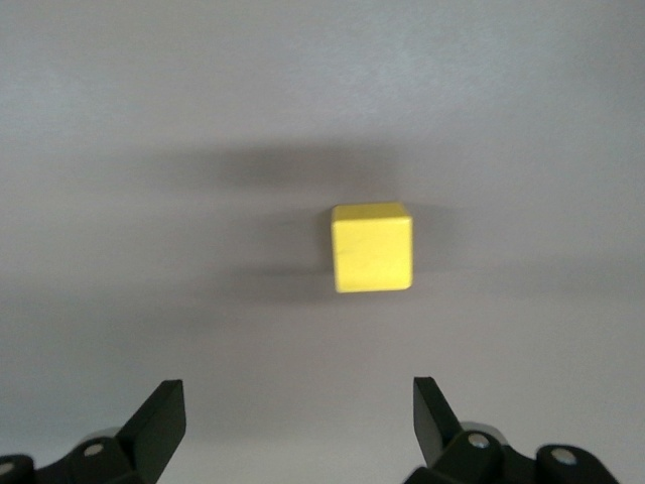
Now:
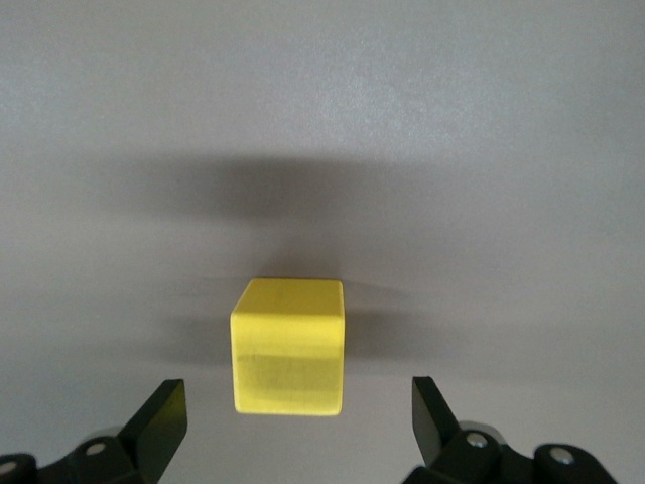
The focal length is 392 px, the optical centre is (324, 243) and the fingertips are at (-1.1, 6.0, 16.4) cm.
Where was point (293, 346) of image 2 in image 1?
[377, 239]
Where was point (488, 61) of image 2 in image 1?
[500, 28]
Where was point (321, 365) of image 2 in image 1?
[398, 251]
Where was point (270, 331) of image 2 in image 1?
[361, 230]
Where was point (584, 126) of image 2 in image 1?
[575, 70]
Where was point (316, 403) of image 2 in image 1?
[395, 280]
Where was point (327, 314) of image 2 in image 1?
[399, 216]
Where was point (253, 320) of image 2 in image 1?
[348, 224]
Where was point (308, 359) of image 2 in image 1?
[388, 248]
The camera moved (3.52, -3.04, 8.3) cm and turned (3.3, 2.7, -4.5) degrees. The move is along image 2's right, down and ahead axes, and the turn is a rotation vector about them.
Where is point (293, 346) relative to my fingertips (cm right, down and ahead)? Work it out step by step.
In image 1: (377, 239)
Lens distortion: small
Without the rotation = (377, 239) rotated by (-3.3, -2.7, 4.5) degrees = (358, 265)
Shift in y = 265 - 346 = -81 px
Pixels from centre = 265 - 243 = 22 px
Depth = (focal length * move down - pixels from centre * move ahead) / shift = (392 * (-3.04) - 22 * 8.3) / (-81) = (-1191.68 - 182.6) / (-81) = -1374.28 / (-81) = 17.0 cm
Right of the camera = (x - centre x) * depth / focal length = (293 - 324) * 17.0 / 392 = -1.3 cm
Down from the camera = (y - centre y) * depth / focal length = (346 - 243) * 17.0 / 392 = 4.5 cm
From the fingertips = (right, down, depth) - fingertips = (-1.3, 4.5, 17.0) - (-1.1, 6.0, 16.4) = (-0.2, -1.5, 0.6) cm
If I closed now, would that point be between the fingertips? maybe
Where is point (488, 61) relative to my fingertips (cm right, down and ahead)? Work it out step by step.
In image 1: (500, 28)
Lens distortion: small
Without the rotation = (500, 28) rotated by (-3.3, -2.7, 4.5) degrees = (488, 73)
Shift in y = 73 - 61 = 12 px
Pixels from centre = 73 - 243 = -170 px
Depth = (focal length * move down - pixels from centre * move ahead) / shift = (392 * (-3.04) - (-170) * 8.3) / 12 = (-1191.68 - (-1411)) / 12 = 219.32 / 12 = 18.3 cm
Right of the camera = (x - centre x) * depth / focal length = (488 - 324) * 18.3 / 392 = 7.7 cm
Down from the camera = (y - centre y) * depth / focal length = (61 - 243) * 18.3 / 392 = -8.5 cm
From the fingertips = (right, down, depth) - fingertips = (7.7, -8.5, 18.3) - (-1.1, 6.0, 16.4) = (8.8, -14.5, 1.9) cm
If I closed now, would that point be between the fingertips? no
